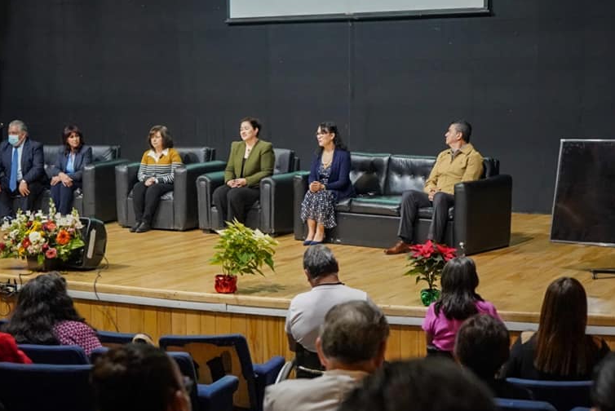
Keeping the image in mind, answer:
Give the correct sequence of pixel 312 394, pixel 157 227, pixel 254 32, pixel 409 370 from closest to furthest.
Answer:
pixel 409 370 < pixel 312 394 < pixel 157 227 < pixel 254 32

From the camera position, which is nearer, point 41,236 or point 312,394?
point 312,394

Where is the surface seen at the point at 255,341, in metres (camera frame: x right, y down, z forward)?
(-0.31, 0.81, 6.10)

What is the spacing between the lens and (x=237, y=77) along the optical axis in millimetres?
11000

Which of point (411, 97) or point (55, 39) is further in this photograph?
point (55, 39)

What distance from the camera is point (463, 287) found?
434cm

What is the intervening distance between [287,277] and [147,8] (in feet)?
18.4

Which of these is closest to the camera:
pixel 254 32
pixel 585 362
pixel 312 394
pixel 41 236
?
pixel 312 394

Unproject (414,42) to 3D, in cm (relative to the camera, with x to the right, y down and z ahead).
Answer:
(105, -159, 993)

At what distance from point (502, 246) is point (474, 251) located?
0.39m

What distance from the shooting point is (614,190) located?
6285mm

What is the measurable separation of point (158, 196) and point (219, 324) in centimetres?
304

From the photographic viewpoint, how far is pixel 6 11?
12333mm

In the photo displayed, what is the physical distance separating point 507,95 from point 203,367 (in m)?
5.95

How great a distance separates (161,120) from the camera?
11.5 meters

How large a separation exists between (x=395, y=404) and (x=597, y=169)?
5439 millimetres

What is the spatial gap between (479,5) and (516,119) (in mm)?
1122

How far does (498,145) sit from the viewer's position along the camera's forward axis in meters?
9.68

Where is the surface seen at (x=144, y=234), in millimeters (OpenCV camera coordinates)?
(-1413, 252, 8910)

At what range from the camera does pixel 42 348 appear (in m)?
3.93

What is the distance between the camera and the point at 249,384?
14.3 feet

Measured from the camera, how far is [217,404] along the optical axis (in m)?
3.73
